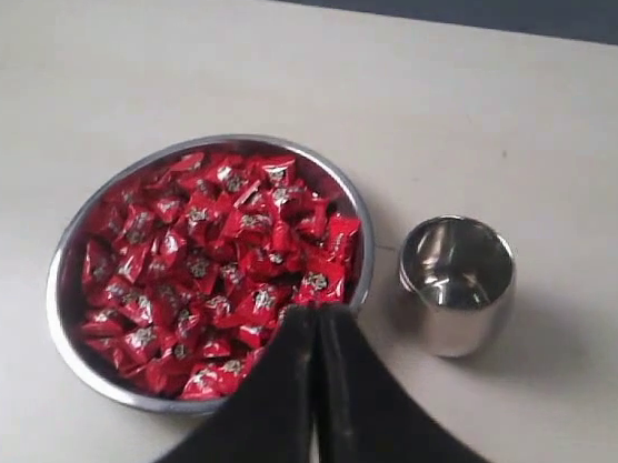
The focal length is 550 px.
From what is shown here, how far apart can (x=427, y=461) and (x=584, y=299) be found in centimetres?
36.7

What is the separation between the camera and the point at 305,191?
44.2cm

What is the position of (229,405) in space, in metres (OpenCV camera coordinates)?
(-0.011, 0.024, 0.080)

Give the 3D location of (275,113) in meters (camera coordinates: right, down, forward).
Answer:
(-0.033, -0.116, 0.532)

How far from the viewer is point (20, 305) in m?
0.433

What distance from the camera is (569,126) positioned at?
0.480 m

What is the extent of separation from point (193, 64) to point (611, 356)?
0.476 m

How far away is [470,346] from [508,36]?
36.8cm

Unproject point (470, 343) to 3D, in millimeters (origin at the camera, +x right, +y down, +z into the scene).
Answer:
(100, 69, 343)

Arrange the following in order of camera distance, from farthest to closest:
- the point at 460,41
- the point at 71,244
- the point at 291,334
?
the point at 460,41 → the point at 71,244 → the point at 291,334

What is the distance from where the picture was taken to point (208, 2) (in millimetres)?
664

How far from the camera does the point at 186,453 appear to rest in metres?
0.067

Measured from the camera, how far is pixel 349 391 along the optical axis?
0.083m

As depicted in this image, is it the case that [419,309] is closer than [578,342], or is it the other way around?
[419,309]

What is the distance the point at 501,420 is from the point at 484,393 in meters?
0.018

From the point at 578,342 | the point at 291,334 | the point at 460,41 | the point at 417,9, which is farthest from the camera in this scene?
the point at 417,9

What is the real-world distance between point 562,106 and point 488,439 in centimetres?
31.1

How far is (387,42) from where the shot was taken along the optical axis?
57.9 centimetres

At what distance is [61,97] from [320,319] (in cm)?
56.5

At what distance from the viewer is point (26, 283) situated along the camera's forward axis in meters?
0.444

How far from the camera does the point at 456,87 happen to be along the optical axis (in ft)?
1.725

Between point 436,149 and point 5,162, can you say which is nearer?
point 436,149

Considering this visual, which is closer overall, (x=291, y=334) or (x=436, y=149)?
(x=291, y=334)
